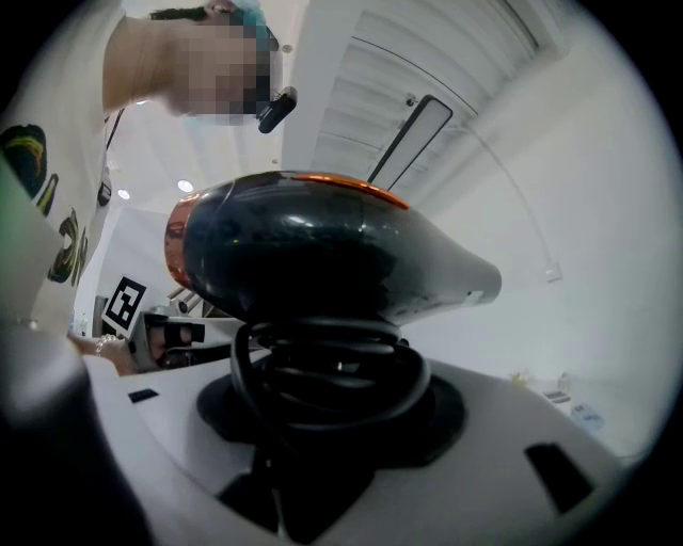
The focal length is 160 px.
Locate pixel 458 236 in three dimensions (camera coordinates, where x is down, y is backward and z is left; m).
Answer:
(-0.262, -1.085, -0.914)

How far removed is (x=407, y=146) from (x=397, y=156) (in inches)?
3.54

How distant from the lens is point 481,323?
84.8 cm

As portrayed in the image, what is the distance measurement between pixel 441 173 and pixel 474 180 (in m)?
0.35

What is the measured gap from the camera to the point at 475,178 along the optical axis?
2.924 ft

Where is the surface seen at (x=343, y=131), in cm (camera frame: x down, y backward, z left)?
(-104.1, -99.6, -1.4)

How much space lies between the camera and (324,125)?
0.94 m

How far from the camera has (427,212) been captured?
137.7cm

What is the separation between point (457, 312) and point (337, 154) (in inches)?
62.66

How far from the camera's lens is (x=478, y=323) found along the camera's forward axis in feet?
2.85

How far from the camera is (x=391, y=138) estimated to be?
3.419ft

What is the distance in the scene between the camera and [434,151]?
113.5 cm

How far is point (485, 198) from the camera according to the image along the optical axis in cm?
84.8

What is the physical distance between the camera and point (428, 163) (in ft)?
4.16

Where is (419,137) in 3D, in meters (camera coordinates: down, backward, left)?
(-0.791, -0.741, -0.468)

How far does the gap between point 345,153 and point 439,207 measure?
0.94 metres
